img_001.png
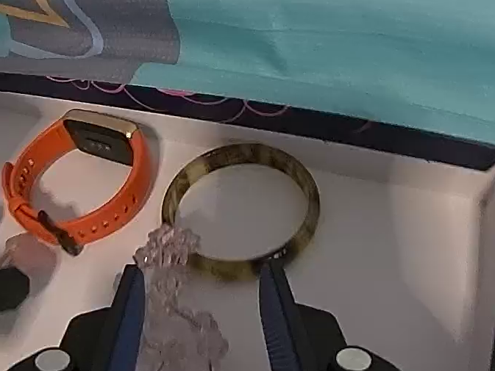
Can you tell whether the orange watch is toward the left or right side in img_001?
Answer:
Left
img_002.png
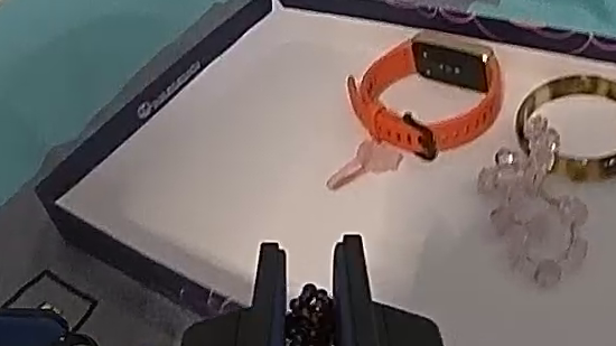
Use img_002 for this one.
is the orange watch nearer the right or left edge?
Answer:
Right
